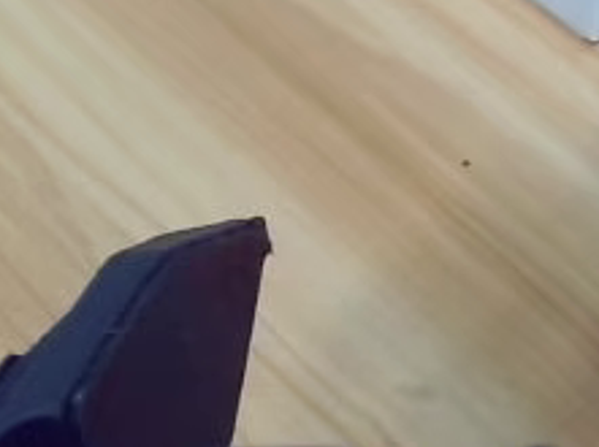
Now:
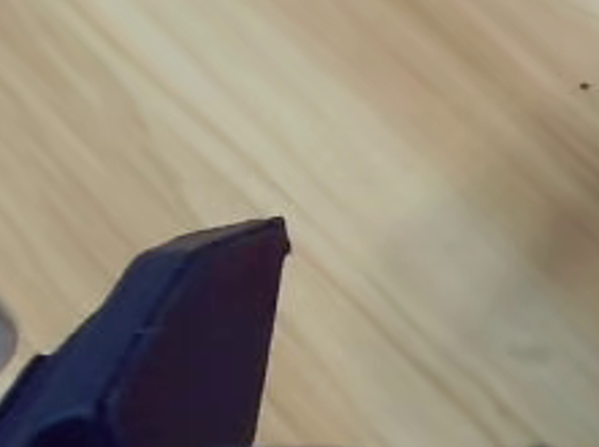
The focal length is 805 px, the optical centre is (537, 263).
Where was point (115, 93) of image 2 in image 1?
[36, 167]
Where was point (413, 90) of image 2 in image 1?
[315, 167]
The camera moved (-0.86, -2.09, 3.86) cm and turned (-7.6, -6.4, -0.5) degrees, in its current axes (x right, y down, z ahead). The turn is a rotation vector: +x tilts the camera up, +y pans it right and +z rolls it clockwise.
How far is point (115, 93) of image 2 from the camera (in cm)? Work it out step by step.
In image 1: (36, 167)
Lens distortion: small
With the camera's turn undone = (36, 167) rotated by (7.6, 6.4, 0.5) degrees = (144, 62)
Shift in y = 62 - 93 = -31 px
Pixels from centre = 62 - 263 = -201 px
Depth = (focal length * move down - pixels from centre * move ahead) / shift = (805 * (-2.09) - (-201) * 3.86) / (-31) = (-1682.45 - (-775.86)) / (-31) = -906.59 / (-31) = 29.2 cm
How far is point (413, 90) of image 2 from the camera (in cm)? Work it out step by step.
In image 1: (315, 167)
Lens distortion: small
With the camera's turn undone = (315, 167) rotated by (7.6, 6.4, 0.5) degrees = (406, 58)
Shift in y = 58 - 90 = -32 px
Pixels from centre = 58 - 263 = -205 px
Depth = (focal length * move down - pixels from centre * move ahead) / shift = (805 * (-2.09) - (-205) * 3.86) / (-32) = (-1682.45 - (-791.3)) / (-32) = -891.15 / (-32) = 27.8 cm
